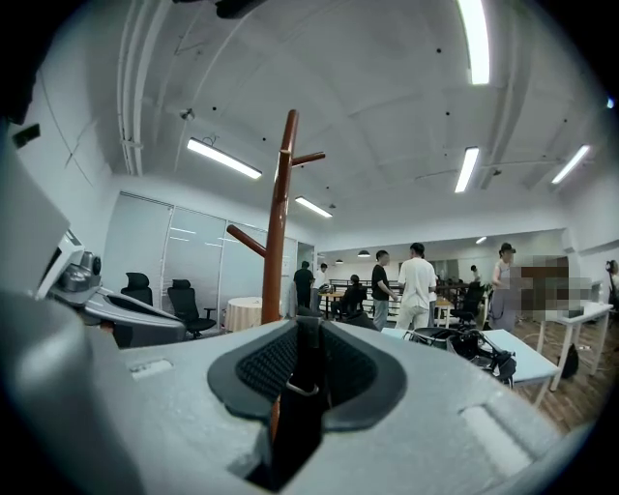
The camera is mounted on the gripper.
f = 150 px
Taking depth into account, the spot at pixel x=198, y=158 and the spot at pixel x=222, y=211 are 1.23 m apart.
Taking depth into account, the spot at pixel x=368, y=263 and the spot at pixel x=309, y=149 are 4.75 m apart.
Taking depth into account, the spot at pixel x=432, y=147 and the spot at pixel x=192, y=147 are 4.06 m apart.
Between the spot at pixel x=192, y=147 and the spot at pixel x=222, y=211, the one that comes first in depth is the spot at pixel x=192, y=147.
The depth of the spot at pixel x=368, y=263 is 5.75 m.
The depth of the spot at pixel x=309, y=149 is 2.60 m.
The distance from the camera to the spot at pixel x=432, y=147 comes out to 2.00 m.
